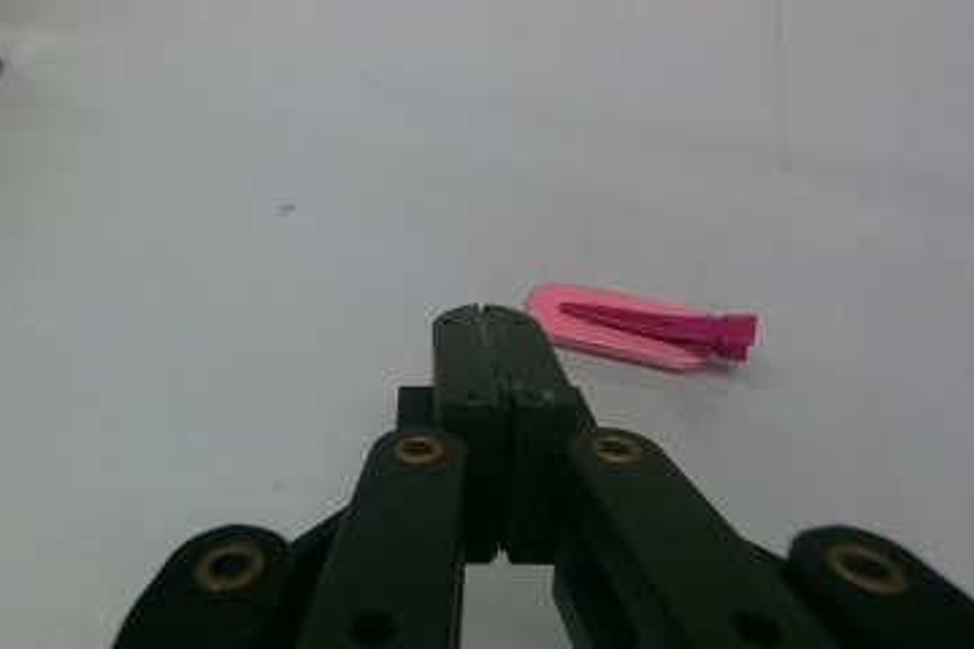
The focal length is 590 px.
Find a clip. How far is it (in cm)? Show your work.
Position in the image: (629, 328)
Edge pixels: (528, 311), (747, 348)
Apparent size = √((747 − 528)² + (348 − 311)²) = 222 px
Physical size ≈ 5.1 cm
Distance = focal length × physical size ÷ apparent size = 590 × 5.1 ÷ 222 = 13.6 cm
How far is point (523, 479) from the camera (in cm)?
7.8
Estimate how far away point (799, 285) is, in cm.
14.5
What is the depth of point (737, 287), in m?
0.148
